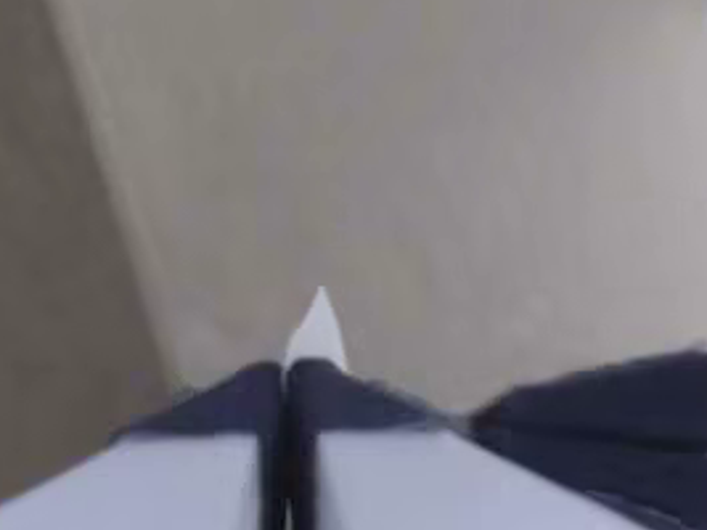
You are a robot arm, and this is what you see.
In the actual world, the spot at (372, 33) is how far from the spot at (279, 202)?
About 58 millimetres
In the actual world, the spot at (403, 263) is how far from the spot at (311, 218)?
About 26 millimetres
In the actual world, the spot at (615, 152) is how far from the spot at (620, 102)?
About 22 millimetres
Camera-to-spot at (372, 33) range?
About 253 millimetres
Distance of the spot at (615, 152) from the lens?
About 358 millimetres
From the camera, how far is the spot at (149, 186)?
About 176 millimetres
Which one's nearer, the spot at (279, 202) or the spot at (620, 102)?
The spot at (279, 202)
